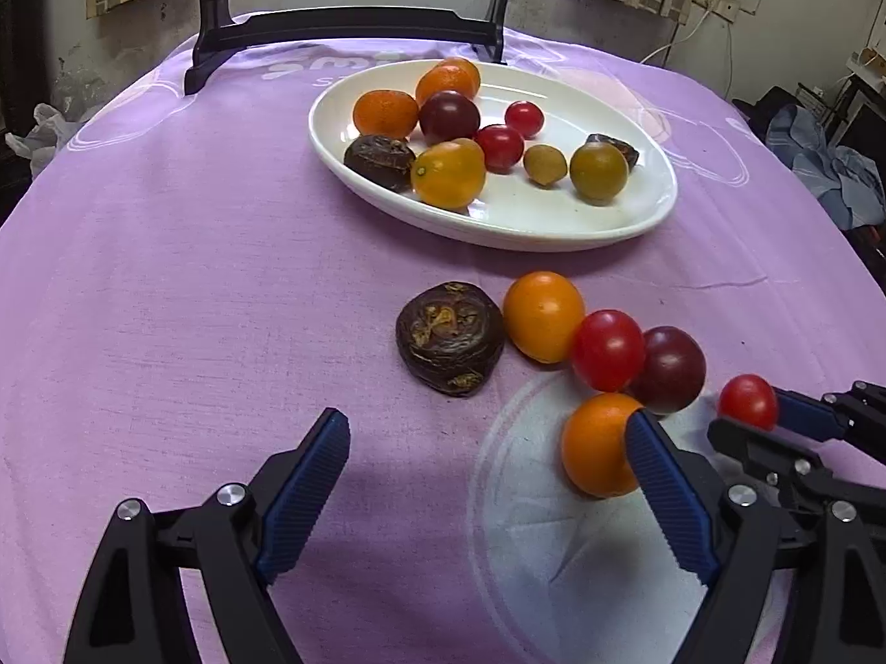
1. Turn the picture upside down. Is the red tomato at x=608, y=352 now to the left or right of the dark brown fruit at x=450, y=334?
left
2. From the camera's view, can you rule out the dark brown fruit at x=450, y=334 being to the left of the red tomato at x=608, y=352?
no
